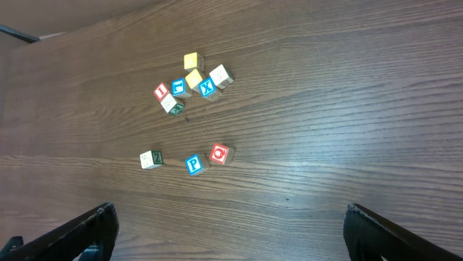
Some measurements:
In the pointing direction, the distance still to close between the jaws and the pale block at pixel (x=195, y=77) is 38 centimeters.
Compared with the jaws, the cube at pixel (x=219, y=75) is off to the left.
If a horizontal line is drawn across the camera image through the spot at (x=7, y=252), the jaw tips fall above it.
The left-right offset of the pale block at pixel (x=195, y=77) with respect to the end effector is 7 centimeters to the left.
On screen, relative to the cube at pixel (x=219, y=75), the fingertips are lower.
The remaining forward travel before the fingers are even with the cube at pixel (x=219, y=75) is 36 centimeters.
